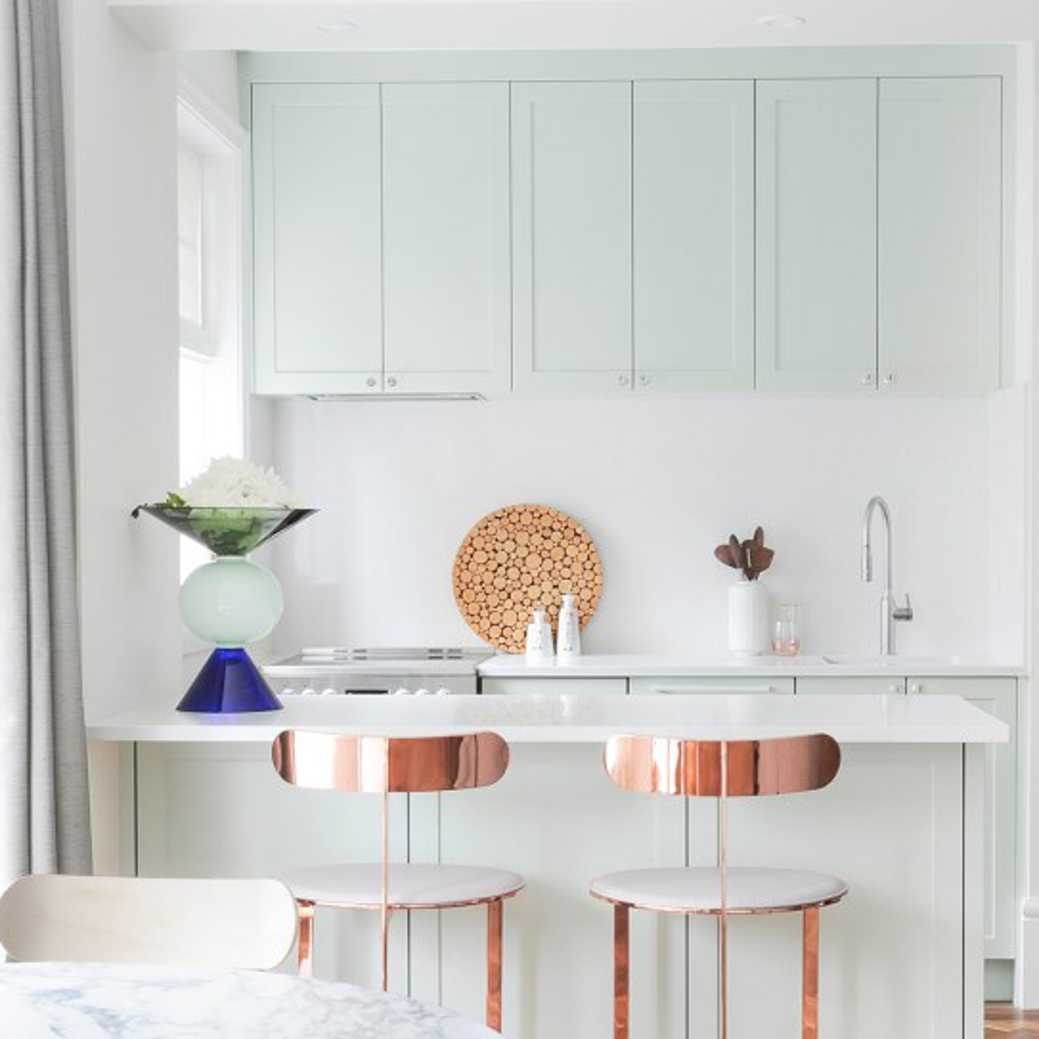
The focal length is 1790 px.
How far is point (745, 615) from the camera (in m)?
5.637
